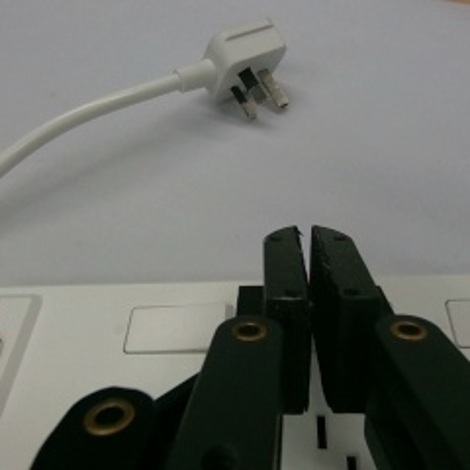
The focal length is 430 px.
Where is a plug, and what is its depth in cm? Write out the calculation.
Pixel: (245, 49)
Edges: (222, 31), (251, 119)
Size in the image = sqrt((251 - 222)^2 + (119 - 31)^2) = 93 px
Physical size: about 4.0 cm
Depth = focal length * physical size / size in the image = 430 * 4.0 / 93 = 18.5 cm
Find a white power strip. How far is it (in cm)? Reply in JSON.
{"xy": [28, 347], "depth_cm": 11.8}
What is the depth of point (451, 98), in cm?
20.4
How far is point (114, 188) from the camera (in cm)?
18.6
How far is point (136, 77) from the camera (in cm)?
23.7
